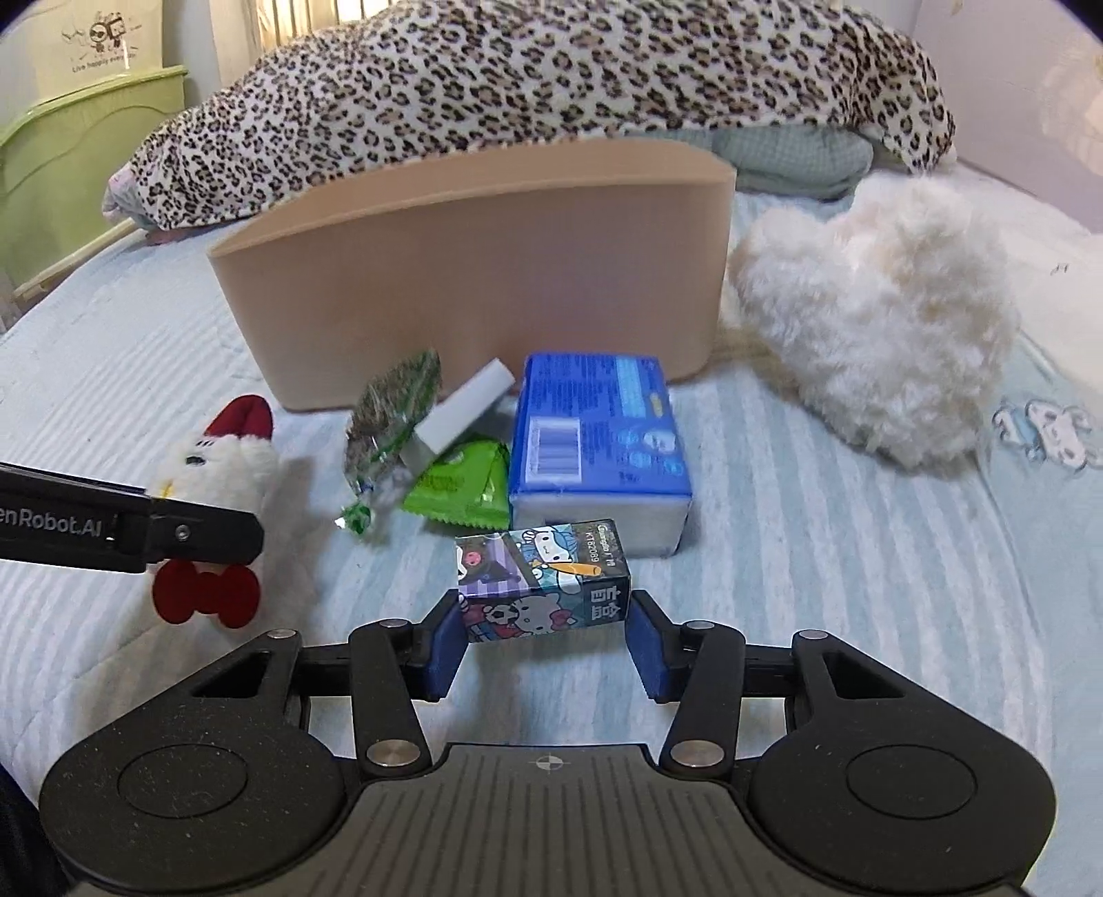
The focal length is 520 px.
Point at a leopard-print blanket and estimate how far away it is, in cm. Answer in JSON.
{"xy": [551, 90], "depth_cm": 54.2}
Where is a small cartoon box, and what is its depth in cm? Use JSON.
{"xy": [544, 579], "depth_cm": 13.0}
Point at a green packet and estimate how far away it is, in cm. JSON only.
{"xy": [462, 490], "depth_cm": 21.4}
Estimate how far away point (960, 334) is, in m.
0.170
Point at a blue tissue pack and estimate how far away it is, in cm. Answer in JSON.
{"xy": [600, 441], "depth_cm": 19.9}
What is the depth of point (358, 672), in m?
0.078
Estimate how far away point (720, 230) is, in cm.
21.7
